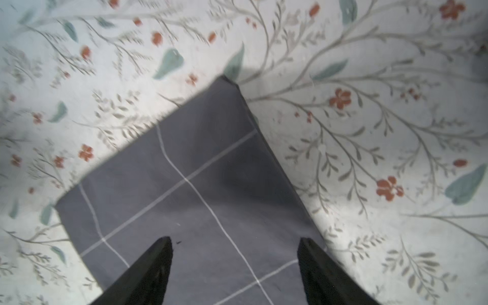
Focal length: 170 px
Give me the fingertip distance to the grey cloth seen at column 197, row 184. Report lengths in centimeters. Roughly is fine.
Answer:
8 centimeters
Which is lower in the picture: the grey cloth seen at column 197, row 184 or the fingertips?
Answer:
the fingertips
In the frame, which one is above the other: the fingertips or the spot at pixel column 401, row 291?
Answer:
the fingertips
